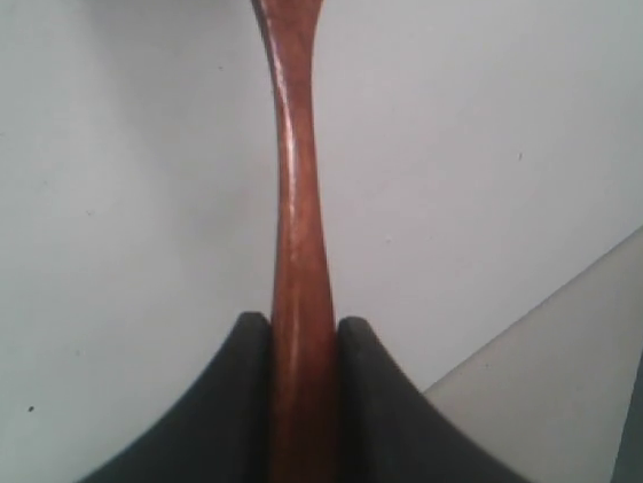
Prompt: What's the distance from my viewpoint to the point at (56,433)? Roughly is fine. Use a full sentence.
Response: From the look of it, the point at (56,433) is 0.31 m from the camera.

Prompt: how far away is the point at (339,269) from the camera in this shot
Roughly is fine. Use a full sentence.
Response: The camera is separated from the point at (339,269) by 0.39 m.

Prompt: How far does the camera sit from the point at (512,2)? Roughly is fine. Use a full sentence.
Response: Along the camera's viewing axis, the point at (512,2) is 0.39 m out.

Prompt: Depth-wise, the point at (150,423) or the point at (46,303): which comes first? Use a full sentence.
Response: Depth-wise, of the point at (150,423) and the point at (46,303), the nearer is the point at (46,303).

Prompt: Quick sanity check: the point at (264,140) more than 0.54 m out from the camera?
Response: nope

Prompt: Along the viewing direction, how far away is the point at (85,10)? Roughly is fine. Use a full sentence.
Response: The point at (85,10) sits 0.24 m from the camera.

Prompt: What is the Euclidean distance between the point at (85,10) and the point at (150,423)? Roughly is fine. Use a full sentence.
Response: A straight line from the point at (85,10) to the point at (150,423) would be 0.23 m long.

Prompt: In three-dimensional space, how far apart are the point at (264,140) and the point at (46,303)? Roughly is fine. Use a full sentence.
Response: From the point at (264,140) to the point at (46,303) it is 0.14 m.

